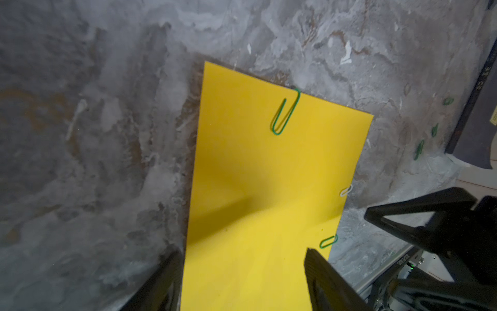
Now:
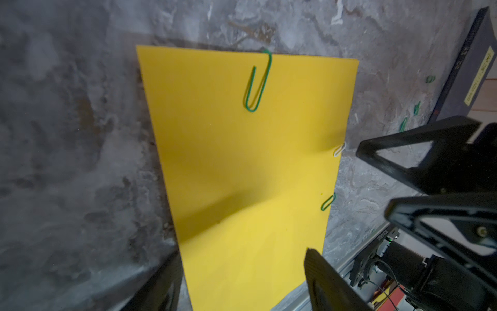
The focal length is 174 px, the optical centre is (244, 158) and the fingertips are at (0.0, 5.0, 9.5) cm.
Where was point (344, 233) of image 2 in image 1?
[359, 256]
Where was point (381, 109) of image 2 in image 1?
[394, 134]
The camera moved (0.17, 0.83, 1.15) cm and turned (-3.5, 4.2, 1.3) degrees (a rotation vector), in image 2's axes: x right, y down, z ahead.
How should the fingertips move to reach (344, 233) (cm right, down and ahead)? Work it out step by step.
In image 1: (359, 256)
Lens distortion: small
With the camera's turn undone = (359, 256) rotated by (3.5, -4.2, -1.3) degrees = (340, 236)
Parallax in x = 340 − 344 = -4 px, too small to triangulate
Estimated depth ≈ 23.1 cm
Right of the camera ≈ 13.3 cm
Down from the camera ≈ 9.2 cm
From the fingertips = (right, down, depth) − fingertips = (13.3, 9.2, 23.1) − (0.0, 5.0, 9.5) = (13.3, 4.2, 13.6) cm
Between the fingers? no
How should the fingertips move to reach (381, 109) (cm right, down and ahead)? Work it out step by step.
In image 1: (394, 134)
Lens distortion: small, but non-square pixels can throw off triangulation
Estimated depth ≈ 17.8 cm
Right of the camera ≈ 14.0 cm
Down from the camera ≈ -4.7 cm
From the fingertips = (right, down, depth) − fingertips = (14.0, -4.7, 17.8) − (0.0, 5.0, 9.5) = (14.0, -9.7, 8.3) cm
Between the fingers? no
